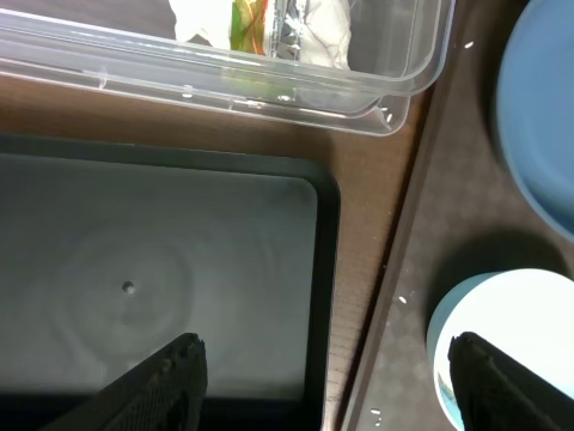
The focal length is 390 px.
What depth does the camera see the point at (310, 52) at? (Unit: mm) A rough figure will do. It's 248 mm away.
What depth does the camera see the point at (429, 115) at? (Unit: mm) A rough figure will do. It's 271 mm away.
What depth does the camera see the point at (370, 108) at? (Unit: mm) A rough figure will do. It's 270 mm away.
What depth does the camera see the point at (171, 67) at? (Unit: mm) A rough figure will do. It's 255 mm away.
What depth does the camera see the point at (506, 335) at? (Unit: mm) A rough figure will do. It's 265 mm away.
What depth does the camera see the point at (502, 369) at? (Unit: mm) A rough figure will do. It's 66 mm away.
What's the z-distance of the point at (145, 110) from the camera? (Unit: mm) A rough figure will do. The depth is 270 mm.
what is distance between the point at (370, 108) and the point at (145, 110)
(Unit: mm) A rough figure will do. That's roughly 153 mm.
